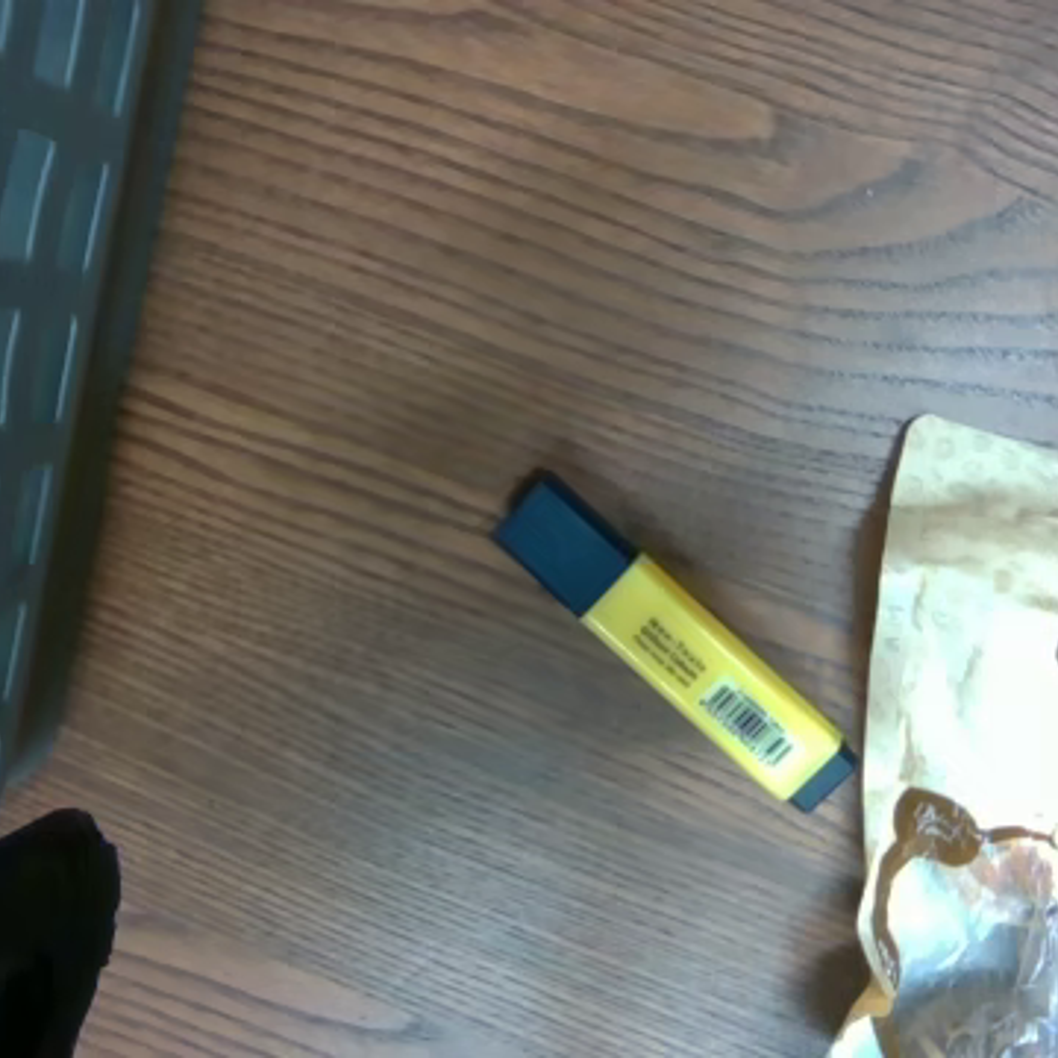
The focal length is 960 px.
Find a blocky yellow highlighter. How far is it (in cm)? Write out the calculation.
Position in the image: (574, 553)
Edges: (518, 501), (833, 788)
Size in pixels = √((833 - 518)² + (788 - 501)²) = 426 px
Physical size ≈ 11.4 cm
Depth = focal length × physical size / size in pixels = 960 × 11.4 / 426 = 25.7 cm
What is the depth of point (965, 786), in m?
0.24
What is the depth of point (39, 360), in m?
0.21
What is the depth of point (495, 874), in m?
0.28
